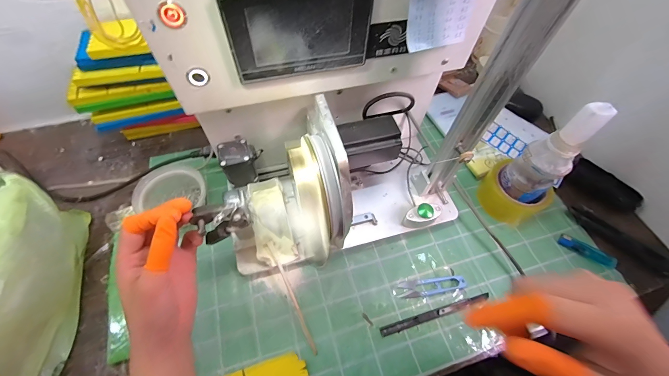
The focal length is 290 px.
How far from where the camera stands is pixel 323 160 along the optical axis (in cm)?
28.0

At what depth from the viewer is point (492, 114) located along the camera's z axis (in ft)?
1.086

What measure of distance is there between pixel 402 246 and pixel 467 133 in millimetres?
196

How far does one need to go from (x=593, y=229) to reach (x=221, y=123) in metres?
0.601

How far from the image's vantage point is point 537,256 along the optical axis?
1.477 ft

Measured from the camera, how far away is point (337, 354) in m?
0.375

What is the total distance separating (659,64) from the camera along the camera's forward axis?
1.460ft

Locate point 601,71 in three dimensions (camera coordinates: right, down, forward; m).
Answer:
(0.483, -0.212, 0.525)

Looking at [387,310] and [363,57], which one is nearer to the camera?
[363,57]

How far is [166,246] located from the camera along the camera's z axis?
0.955 ft

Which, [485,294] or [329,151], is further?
[485,294]

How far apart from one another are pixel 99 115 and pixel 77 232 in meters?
0.189

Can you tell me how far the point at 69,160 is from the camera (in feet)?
1.659

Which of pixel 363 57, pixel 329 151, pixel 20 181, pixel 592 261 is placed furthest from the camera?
pixel 592 261

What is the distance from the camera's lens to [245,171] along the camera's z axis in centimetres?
41.1

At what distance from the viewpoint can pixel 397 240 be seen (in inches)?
18.06

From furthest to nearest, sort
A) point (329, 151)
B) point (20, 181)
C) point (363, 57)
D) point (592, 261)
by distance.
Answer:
point (592, 261)
point (20, 181)
point (363, 57)
point (329, 151)

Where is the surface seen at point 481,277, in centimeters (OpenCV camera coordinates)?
(22.1, 13.5, 43.3)

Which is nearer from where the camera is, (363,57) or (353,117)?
(363,57)

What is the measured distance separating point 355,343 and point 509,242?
29.1 cm

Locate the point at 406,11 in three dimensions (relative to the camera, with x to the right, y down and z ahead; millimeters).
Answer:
(71, -174, 286)

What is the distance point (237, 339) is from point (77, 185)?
1.234ft

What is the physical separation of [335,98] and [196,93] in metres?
0.192
